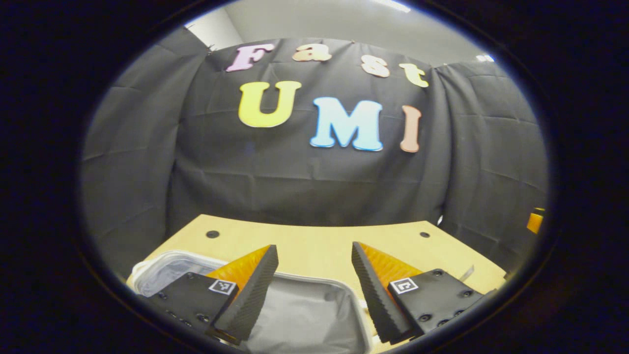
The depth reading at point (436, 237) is 56.5 cm.
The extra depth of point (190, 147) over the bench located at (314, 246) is 25.8 cm.
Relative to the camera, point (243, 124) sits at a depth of 81.2 cm.
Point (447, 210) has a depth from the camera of 88.1 cm.
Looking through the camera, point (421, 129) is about 86.3 cm away.
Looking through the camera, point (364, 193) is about 91.1 cm away.
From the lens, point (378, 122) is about 85.5 cm away.
